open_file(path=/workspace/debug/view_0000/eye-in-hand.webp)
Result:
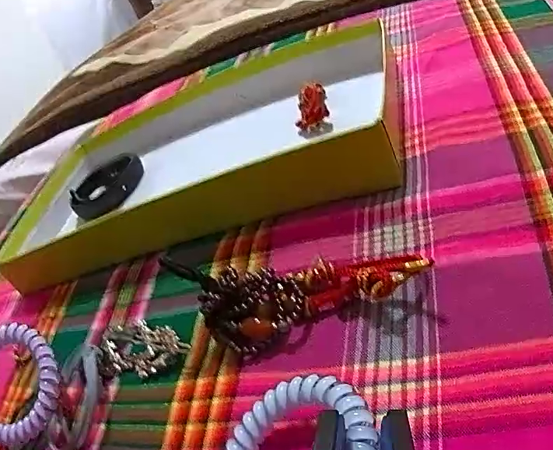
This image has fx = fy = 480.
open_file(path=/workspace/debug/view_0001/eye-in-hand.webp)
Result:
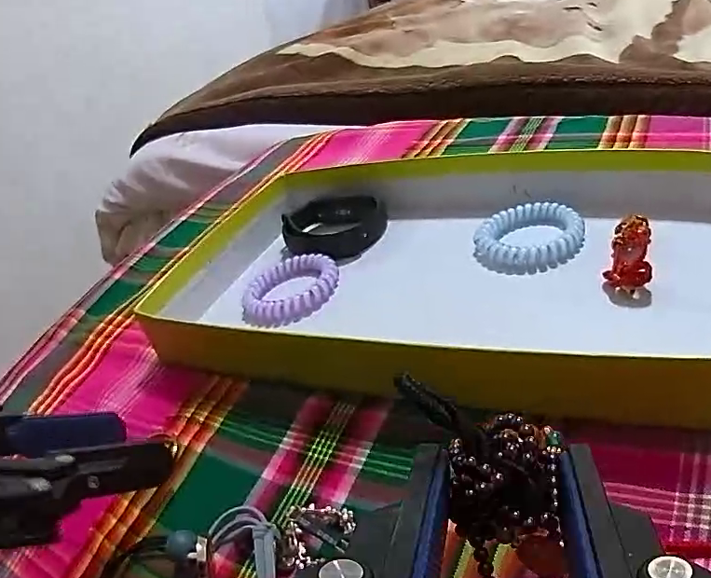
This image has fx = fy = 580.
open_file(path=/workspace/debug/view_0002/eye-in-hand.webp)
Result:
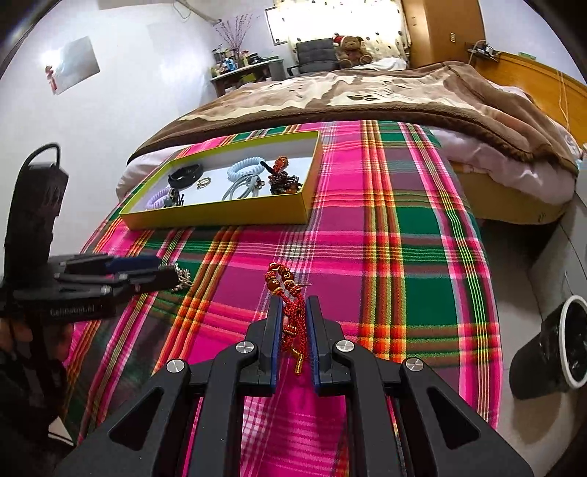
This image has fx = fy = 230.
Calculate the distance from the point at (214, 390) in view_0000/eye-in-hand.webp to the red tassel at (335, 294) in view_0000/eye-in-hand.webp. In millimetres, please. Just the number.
57

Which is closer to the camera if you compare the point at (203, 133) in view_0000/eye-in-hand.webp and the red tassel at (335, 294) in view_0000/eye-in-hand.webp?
red tassel at (335, 294) in view_0000/eye-in-hand.webp

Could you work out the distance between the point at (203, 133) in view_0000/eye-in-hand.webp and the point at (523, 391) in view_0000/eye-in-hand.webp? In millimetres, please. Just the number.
291

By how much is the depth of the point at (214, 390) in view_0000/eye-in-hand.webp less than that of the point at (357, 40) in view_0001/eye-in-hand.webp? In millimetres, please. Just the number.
786

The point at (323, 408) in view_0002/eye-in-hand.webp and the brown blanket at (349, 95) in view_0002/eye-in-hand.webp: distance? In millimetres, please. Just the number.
982

